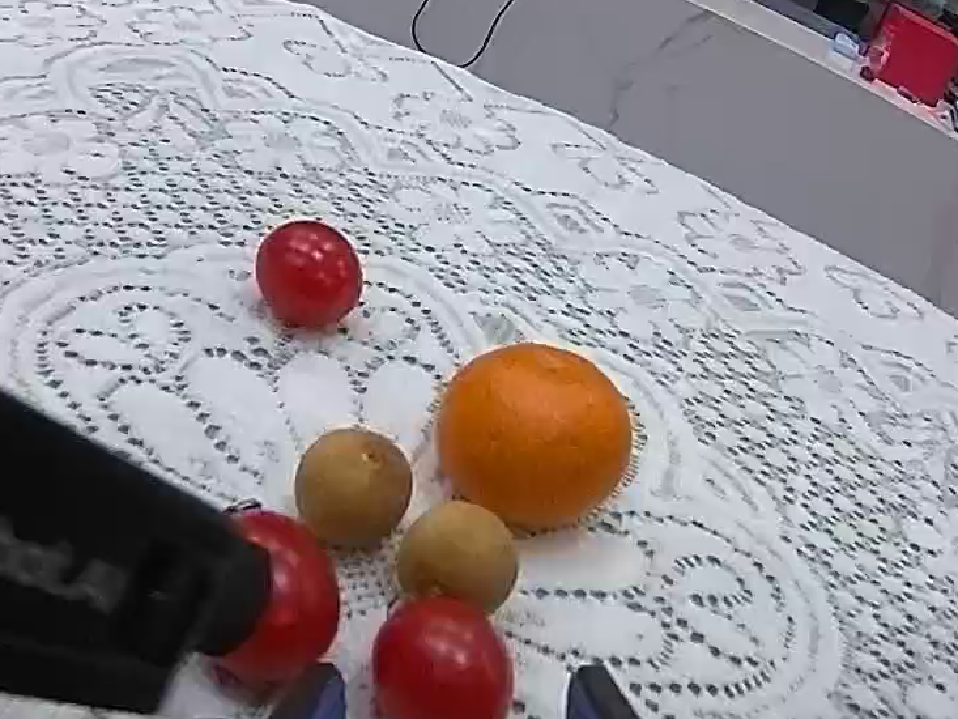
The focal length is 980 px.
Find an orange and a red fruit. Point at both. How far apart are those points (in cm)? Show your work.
Orange: at (535, 433), depth ≈ 22.5 cm
Red fruit: at (294, 628), depth ≈ 17.9 cm
Difference across the image ≈ 6.1 cm
Depth difference = 22.5 - 17.9 = 4.6 cm
Straight-line distance = √(difference across the image² + depth difference²) = √(6.1² + 4.6²) = 7.6 cm
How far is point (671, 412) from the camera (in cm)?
30.5
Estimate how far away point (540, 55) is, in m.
1.45
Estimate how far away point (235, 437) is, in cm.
24.0
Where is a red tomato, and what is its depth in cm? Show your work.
Pixel: (441, 663)
Edges: (373, 675), (512, 675)
Apparent size = 512 - 373 = 139 px
True size ≈ 2.7 cm
Distance = focal length · true size / apparent size = 980 · 2.7 / 139 = 19.0 cm
